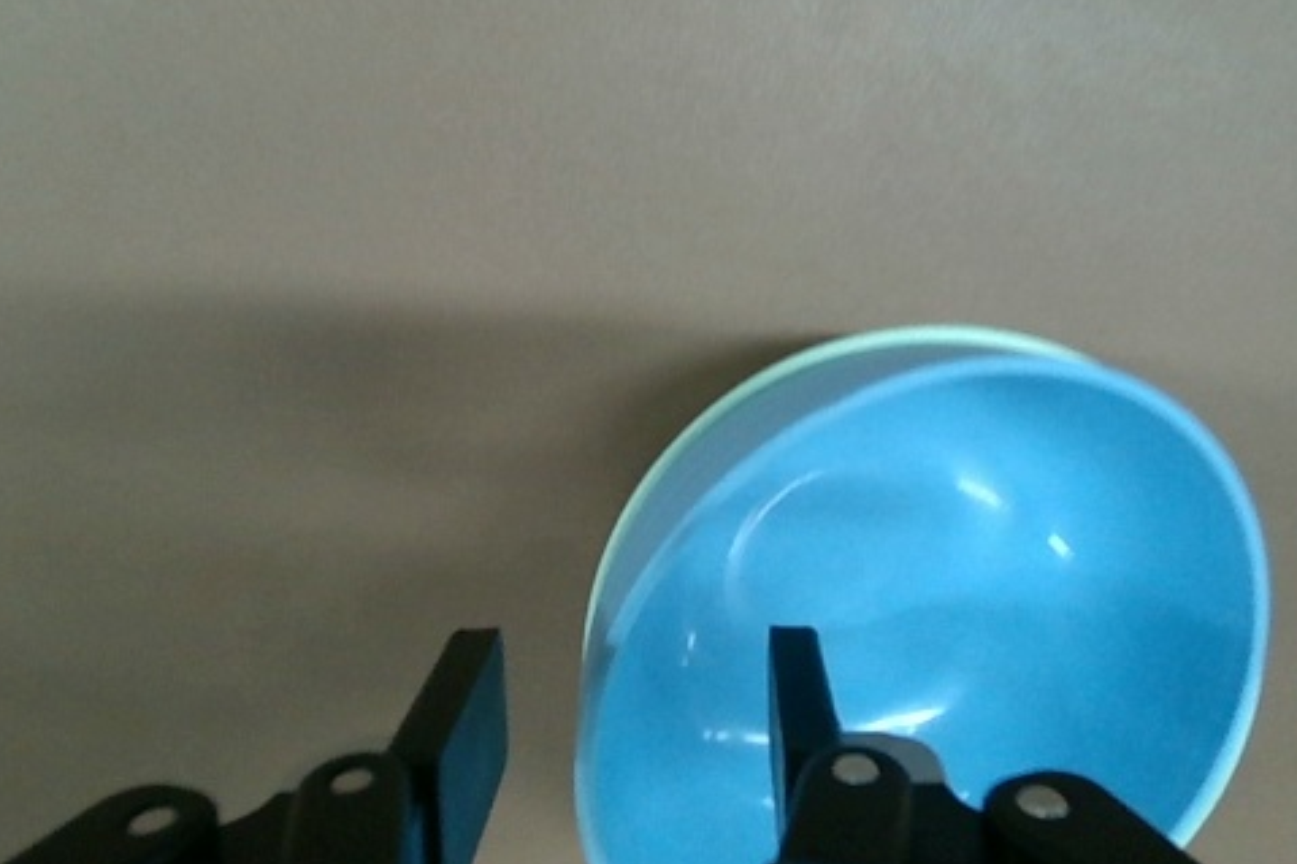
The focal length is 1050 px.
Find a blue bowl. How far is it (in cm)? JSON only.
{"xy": [1014, 540], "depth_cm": 23.6}
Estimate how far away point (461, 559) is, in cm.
25.3
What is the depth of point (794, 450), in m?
0.23
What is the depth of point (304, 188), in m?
0.24
